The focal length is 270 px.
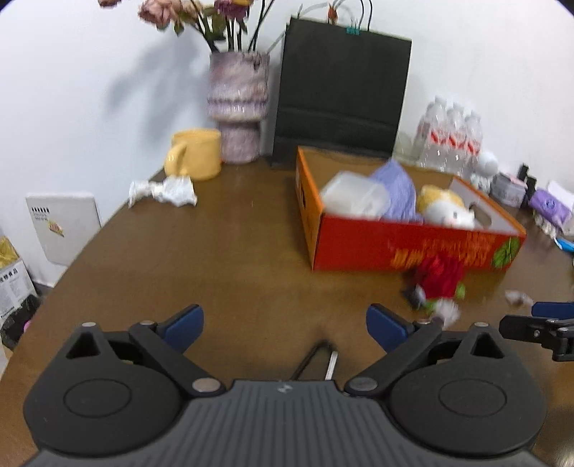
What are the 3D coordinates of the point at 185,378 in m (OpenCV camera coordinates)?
(-0.026, 0.036, 0.060)

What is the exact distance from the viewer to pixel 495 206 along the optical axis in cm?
34.5

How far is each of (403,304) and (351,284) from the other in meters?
0.060

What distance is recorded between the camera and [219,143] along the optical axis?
1.514ft

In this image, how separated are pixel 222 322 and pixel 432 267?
20.8cm

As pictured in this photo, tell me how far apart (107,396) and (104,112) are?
31.28 inches

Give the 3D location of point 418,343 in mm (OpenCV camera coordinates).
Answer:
(45, 34, 78)

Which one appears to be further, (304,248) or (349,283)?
(304,248)

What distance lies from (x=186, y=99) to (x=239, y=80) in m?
0.204

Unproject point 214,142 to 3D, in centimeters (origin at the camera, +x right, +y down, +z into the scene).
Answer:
(-12.6, -17.5, 44.6)

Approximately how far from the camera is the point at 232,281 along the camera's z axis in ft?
0.849

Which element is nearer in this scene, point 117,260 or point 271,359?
point 271,359

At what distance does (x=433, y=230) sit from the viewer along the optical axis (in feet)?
0.830

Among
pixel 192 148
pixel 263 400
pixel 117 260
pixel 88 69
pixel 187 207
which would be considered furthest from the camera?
pixel 88 69

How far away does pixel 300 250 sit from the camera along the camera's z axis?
1.024ft

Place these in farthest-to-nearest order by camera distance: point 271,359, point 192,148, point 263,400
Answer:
point 192,148
point 271,359
point 263,400

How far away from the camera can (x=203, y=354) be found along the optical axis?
0.189m

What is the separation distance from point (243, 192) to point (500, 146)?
78.8 cm

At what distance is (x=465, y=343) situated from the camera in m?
0.071

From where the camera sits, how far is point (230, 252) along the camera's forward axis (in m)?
0.297

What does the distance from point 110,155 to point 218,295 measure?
0.661m

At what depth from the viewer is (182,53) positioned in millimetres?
498

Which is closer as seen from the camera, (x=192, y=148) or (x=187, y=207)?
(x=187, y=207)
